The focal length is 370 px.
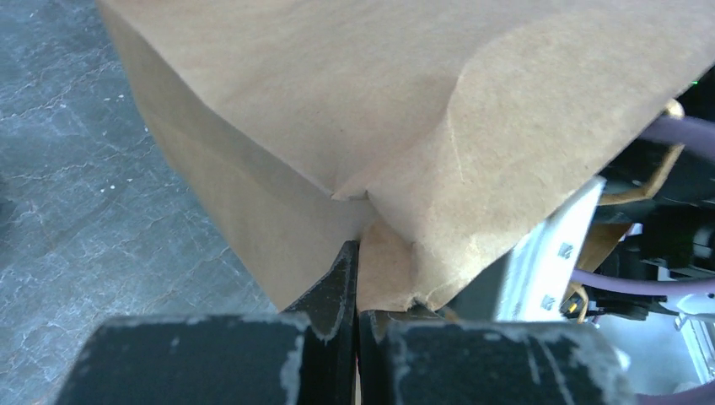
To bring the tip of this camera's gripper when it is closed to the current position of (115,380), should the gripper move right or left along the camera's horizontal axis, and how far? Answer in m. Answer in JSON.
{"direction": "left", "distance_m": 0.019}

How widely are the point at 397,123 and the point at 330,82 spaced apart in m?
0.04

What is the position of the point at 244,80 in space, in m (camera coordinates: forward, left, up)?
(0.159, 0.052, 0.054)

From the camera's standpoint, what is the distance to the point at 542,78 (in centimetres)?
10.5

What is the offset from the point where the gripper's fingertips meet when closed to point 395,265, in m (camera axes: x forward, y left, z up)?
(-0.053, -0.011, 0.002)

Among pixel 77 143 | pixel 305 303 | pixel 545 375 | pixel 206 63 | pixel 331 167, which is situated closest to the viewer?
pixel 545 375

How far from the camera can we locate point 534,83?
104 mm

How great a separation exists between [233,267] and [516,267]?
11.29 inches

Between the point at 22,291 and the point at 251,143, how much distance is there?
25.6cm

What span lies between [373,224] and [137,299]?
10.83 inches

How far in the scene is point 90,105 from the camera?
11.62 inches

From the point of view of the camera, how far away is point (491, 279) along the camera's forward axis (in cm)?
10.4

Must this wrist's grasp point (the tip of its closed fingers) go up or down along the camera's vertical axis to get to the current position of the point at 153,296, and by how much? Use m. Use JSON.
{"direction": "down", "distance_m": 0.059}

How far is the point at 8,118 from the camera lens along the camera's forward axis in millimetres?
271

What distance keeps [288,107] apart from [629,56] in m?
0.11

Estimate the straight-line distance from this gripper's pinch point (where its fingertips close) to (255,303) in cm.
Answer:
22.8

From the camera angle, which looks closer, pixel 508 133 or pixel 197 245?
pixel 508 133

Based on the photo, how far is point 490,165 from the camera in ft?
0.32

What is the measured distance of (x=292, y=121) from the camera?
136 mm

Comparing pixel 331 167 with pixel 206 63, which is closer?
pixel 331 167

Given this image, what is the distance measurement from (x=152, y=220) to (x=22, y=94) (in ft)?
0.43

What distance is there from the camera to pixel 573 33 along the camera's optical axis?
0.11 metres

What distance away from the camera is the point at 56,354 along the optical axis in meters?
0.27

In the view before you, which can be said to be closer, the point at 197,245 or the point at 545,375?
the point at 545,375

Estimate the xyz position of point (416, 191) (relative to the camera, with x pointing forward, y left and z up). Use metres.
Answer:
(0.095, -0.014, 0.003)

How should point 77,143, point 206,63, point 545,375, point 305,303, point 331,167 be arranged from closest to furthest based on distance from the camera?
point 545,375
point 305,303
point 331,167
point 206,63
point 77,143

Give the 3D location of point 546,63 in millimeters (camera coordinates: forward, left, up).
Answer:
(107, -54, 41)
